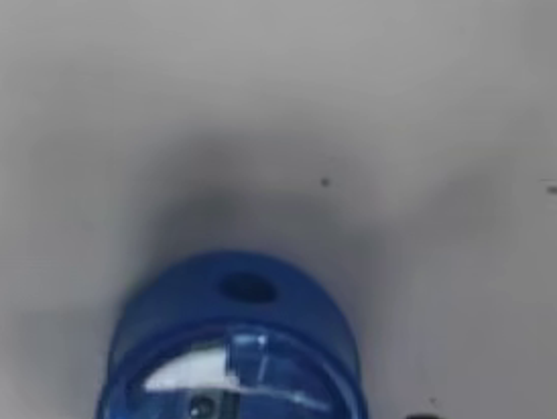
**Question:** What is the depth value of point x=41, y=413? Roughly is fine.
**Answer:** 147 mm

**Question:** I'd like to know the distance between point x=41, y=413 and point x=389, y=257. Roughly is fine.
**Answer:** 57 mm

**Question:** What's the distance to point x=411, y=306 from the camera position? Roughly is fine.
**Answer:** 140 mm

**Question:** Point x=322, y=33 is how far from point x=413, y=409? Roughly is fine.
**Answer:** 58 mm

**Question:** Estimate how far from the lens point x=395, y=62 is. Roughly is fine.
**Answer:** 125 mm

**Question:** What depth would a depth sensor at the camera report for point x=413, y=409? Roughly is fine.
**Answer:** 147 mm

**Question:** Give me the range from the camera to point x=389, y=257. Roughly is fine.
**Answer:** 136 mm

